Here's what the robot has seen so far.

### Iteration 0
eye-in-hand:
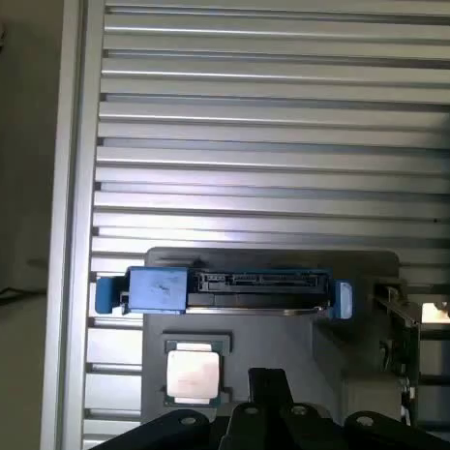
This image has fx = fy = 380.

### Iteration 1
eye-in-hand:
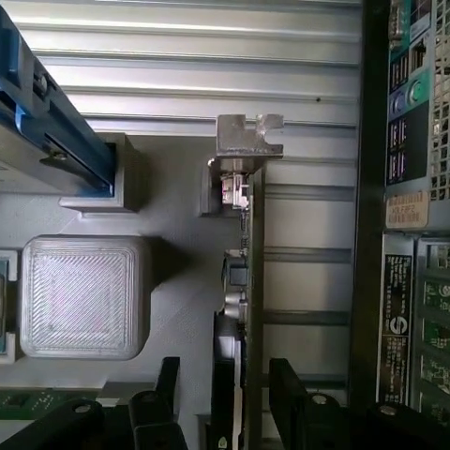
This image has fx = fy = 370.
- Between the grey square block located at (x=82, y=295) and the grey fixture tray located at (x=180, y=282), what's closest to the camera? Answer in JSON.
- {"result": "grey square block"}
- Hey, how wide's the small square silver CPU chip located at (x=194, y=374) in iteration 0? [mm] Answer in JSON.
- {"result_mm": 43}
